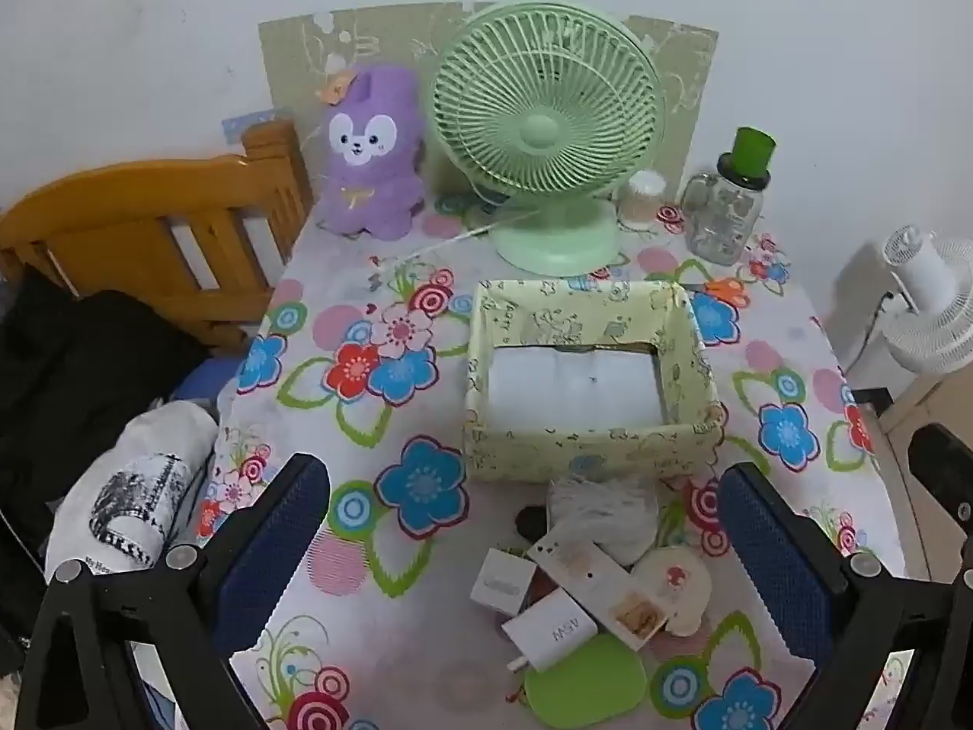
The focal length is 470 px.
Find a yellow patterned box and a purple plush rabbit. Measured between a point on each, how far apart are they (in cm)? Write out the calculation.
Yellow patterned box: at (513, 313), depth ≈ 44.3 cm
Purple plush rabbit: at (372, 130), depth ≈ 51.6 cm
Offset across the image ≈ 28.3 cm
Depth offset = 51.6 − 44.3 = 7.3 cm
Total distance = √(offset across the image² + depth offset²) = √(28.3² + 7.3²) = 29.2 cm
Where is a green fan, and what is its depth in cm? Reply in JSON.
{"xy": [546, 96], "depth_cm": 35.7}
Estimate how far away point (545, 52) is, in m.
0.326
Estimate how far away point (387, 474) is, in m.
0.396
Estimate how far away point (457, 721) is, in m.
0.259
